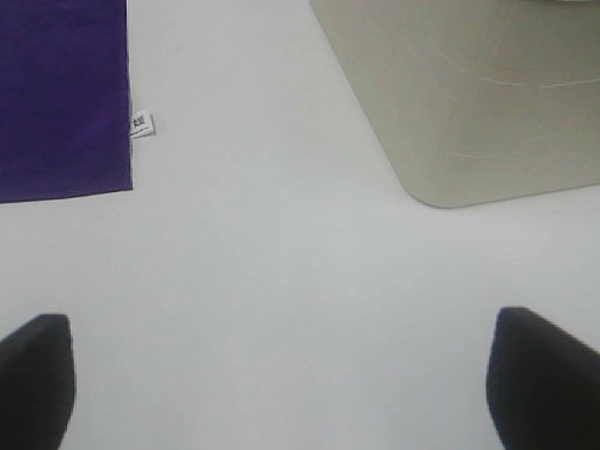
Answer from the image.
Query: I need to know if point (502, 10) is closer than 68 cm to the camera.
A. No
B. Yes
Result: B
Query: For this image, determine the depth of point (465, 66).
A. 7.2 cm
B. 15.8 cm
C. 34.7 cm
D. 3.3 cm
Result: C
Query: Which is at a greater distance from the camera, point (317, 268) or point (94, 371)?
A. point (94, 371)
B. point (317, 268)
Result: B
